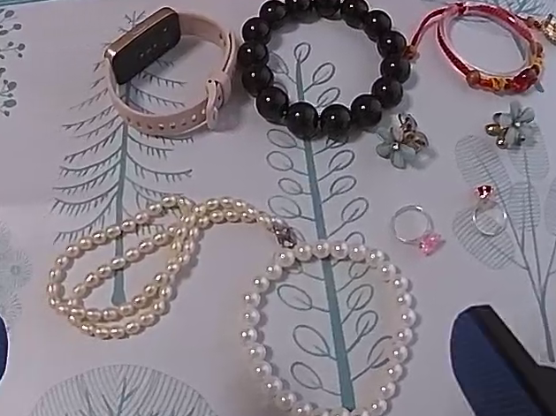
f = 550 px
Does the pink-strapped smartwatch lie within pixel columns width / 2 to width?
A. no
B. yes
A.

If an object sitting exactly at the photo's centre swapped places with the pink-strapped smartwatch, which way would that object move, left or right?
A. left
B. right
A.

